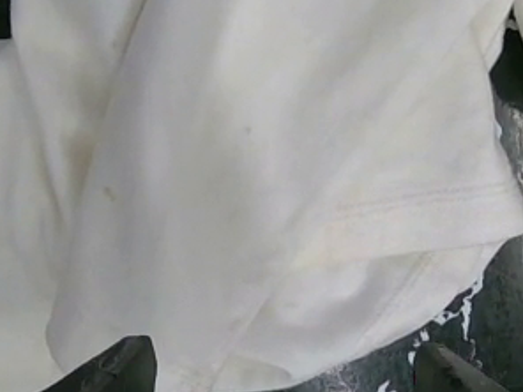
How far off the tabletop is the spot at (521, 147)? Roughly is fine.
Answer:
around 0 millimetres
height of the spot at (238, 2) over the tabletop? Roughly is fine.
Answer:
around 26 millimetres
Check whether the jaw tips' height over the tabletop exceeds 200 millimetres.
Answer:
no
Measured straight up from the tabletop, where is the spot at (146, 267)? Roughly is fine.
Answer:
around 47 millimetres
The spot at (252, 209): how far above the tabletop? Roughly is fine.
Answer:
around 24 millimetres
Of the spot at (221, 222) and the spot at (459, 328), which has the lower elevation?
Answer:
the spot at (459, 328)
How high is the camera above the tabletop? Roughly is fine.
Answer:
around 249 millimetres
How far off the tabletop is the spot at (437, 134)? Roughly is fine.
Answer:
around 24 millimetres
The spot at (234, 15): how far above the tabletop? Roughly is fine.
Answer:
around 25 millimetres
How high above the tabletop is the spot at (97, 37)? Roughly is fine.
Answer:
around 33 millimetres
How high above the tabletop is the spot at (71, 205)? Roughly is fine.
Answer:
around 34 millimetres
